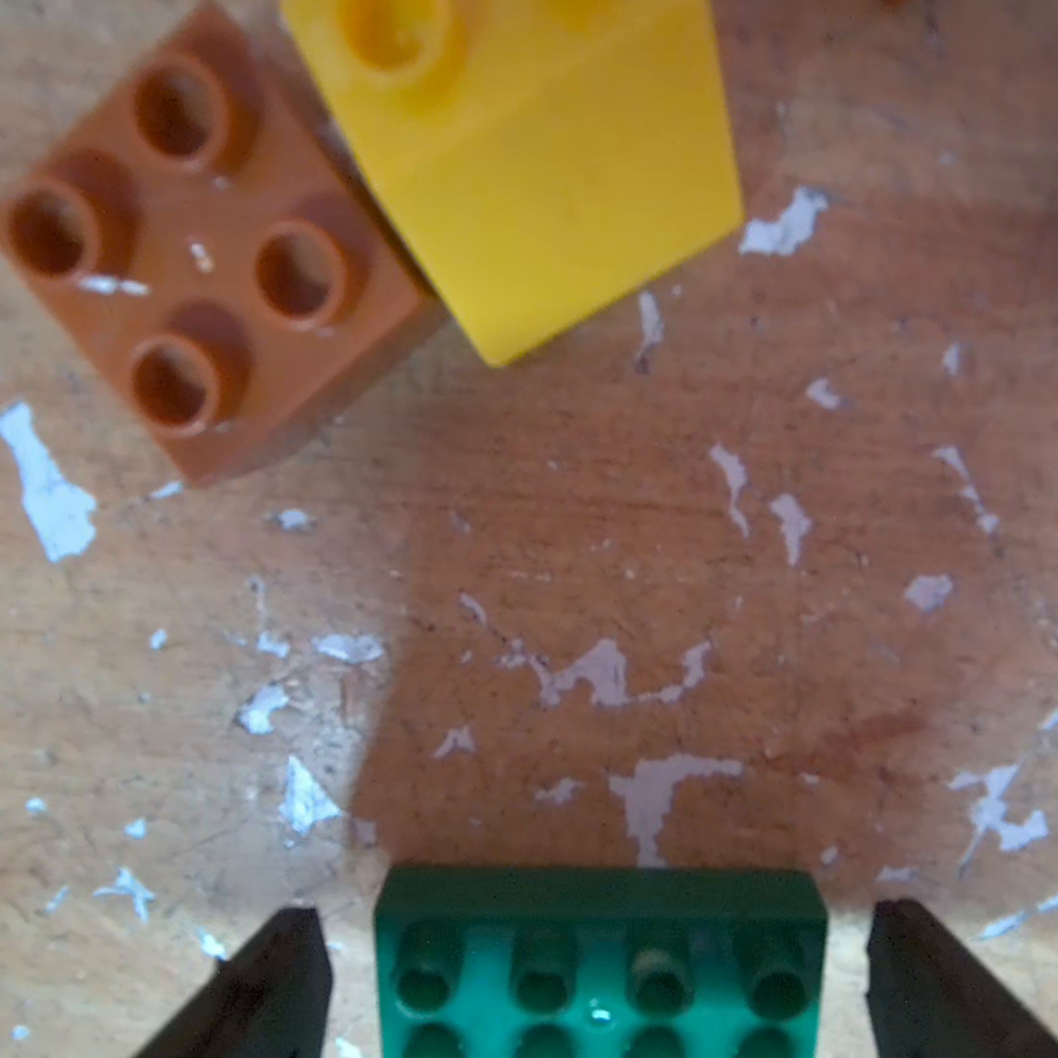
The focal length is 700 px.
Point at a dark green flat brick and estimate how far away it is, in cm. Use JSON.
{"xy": [602, 1002], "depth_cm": 9.8}
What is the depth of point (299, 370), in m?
0.073
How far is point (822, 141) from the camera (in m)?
0.086
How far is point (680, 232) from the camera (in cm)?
7.4
